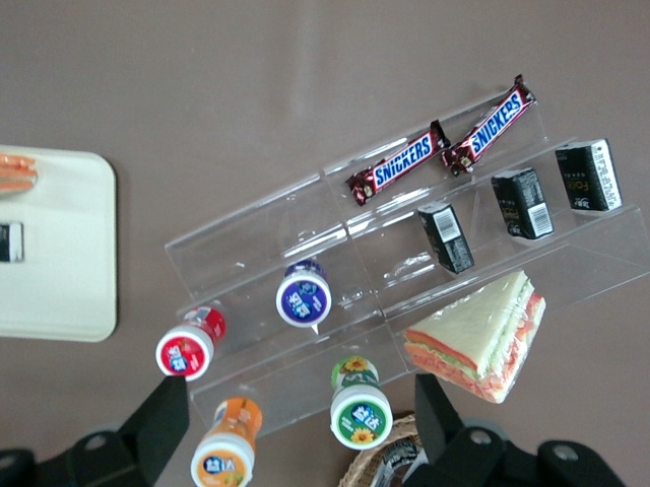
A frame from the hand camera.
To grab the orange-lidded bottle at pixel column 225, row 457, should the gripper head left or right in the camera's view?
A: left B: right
A
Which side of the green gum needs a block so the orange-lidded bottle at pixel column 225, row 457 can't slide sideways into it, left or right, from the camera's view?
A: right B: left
B
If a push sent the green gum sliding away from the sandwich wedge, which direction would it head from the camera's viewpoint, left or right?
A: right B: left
B
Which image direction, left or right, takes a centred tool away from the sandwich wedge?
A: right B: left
B
